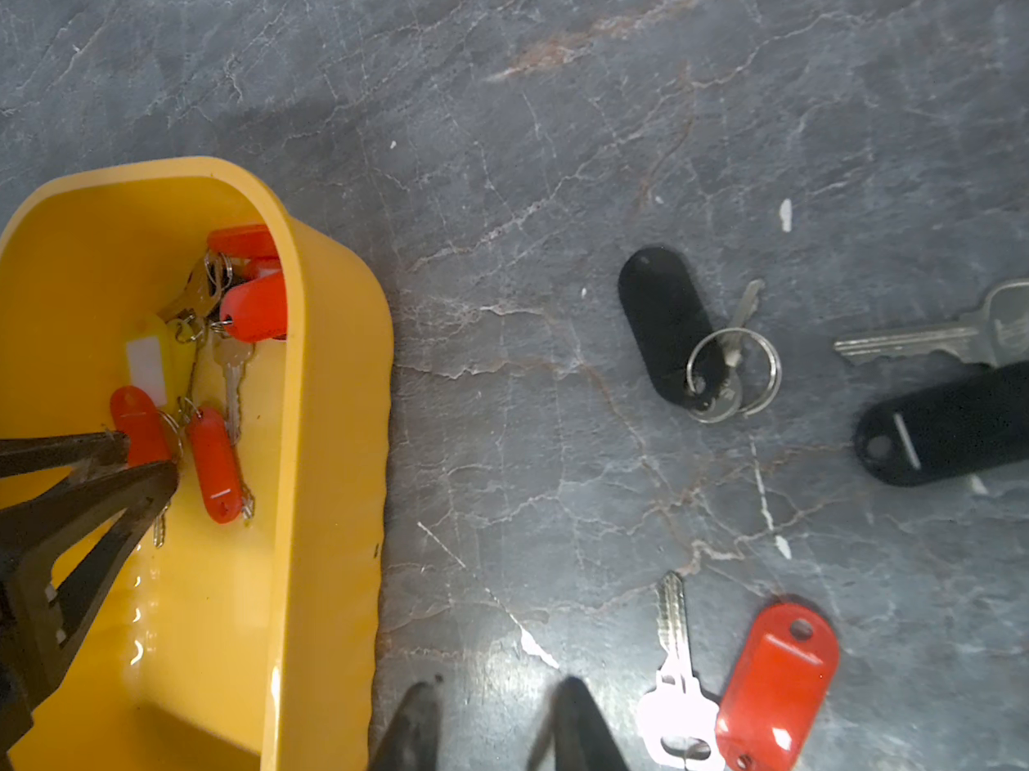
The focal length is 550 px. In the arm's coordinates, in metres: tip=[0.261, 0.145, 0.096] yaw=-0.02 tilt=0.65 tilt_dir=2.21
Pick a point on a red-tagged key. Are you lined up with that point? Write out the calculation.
Red-tagged key: at (787, 665)
Spot straight below the gripper: (618, 556)
Error right in the picture ≈ 0.048 m
Error up in the picture ≈ -0.022 m
Picture right, in the arm's axes = (cos(yaw), sin(yaw)) = (cos(-0.02), sin(-0.02)) = (1.000, -0.020)
Picture up, in the arm's axes = (-sin(yaw), cos(yaw)) = (0.020, 1.000)
Move = error right × picture right + error up × picture up = 0.048 × (1.000, -0.020) + (-0.022) × (0.020, 1.000) = (0.048, -0.023) m
Goal = tip + move = (0.261, 0.145) + (0.048, -0.023) = (0.309, 0.122) m
Distance to move = √(0.048² + (-0.023)²) = 0.053 m
Lined up (within 0.02 m)? 0.053 ≥ 0.02, so no
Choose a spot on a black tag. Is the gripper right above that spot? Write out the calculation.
Black tag: at (662, 304)
Spot straight below the gripper: (618, 556)
Error right in the picture ≈ 0.015 m
Error up in the picture ≈ 0.074 m
Picture right, in the arm's axes = (cos(yaw), sin(yaw)) = (cos(-0.02), sin(-0.02)) = (1.000, -0.020)
Picture up, in the arm's axes = (-sin(yaw), cos(yaw)) = (0.020, 1.000)
Move = error right × picture right + error up × picture up = 0.015 × (1.000, -0.020) + 0.074 × (0.020, 1.000) = (0.016, 0.074) m
Goal = tip + move = (0.261, 0.145) + (0.016, 0.074) = (0.277, 0.219) m
Distance to move = √(0.016² + 0.074²) = 0.076 m
Lined up (within 0.02 m)? 0.076 ≥ 0.02, so no
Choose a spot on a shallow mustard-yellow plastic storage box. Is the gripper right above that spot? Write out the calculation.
Shallow mustard-yellow plastic storage box: at (187, 757)
Spot straight below the gripper: (618, 556)
Error right in the picture ≈ -0.191 m
Error up in the picture ≈ -0.105 m
Picture right, in the arm's axes = (cos(yaw), sin(yaw)) = (cos(-0.02), sin(-0.02)) = (1.000, -0.020)
Picture up, in the arm's axes = (-sin(yaw), cos(yaw)) = (0.020, 1.000)
Move = error right × picture right + error up × picture up = -0.191 × (1.000, -0.020) + (-0.105) × (0.020, 1.000) = (-0.193, -0.101) m
Goal = tip + move = (0.261, 0.145) + (-0.193, -0.101) = (0.068, 0.044) m
Distance to move = √((-0.193)² + (-0.101)²) = 0.218 m
Lined up (within 0.02 m)? 0.218 ≥ 0.02, so no
